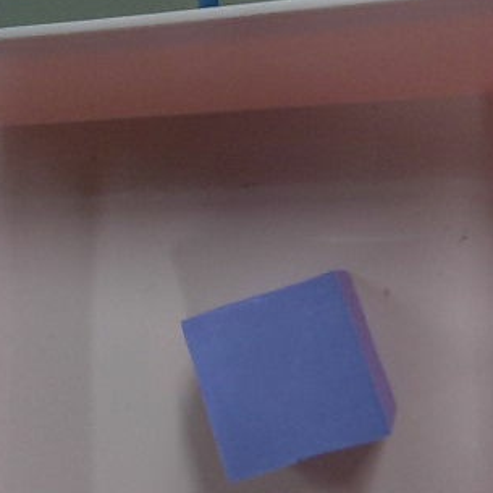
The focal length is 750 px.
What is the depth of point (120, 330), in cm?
34.7
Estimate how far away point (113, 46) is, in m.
0.27
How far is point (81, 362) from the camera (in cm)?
34.9
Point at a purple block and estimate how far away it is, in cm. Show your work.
Pixel: (294, 388)
Edges: (265, 294), (315, 454)
Apparent span = √((315 − 265)² + (454 − 294)²) = 168 px
Physical span ≈ 5.8 cm
Depth = focal length × physical span / apparent span = 750 × 5.8 / 168 = 25.9 cm
